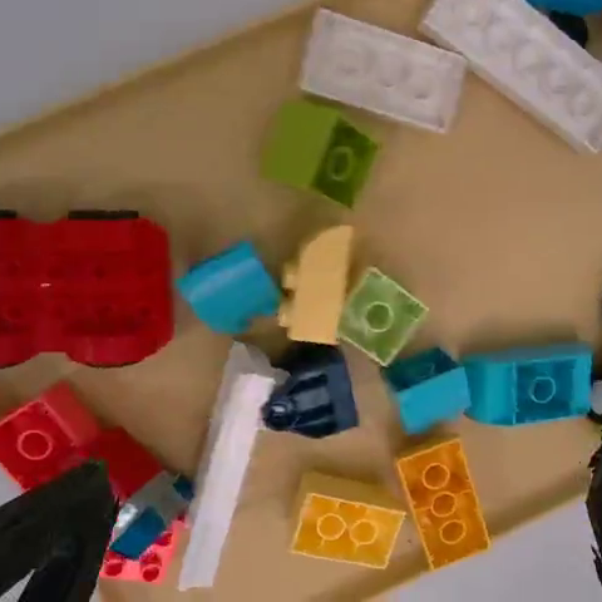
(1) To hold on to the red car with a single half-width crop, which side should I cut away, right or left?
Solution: Right.
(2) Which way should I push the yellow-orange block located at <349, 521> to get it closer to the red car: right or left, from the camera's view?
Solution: Left.
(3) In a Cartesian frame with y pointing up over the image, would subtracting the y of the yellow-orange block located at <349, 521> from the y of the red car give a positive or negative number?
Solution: Positive.
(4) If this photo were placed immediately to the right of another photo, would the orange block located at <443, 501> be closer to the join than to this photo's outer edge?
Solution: No.
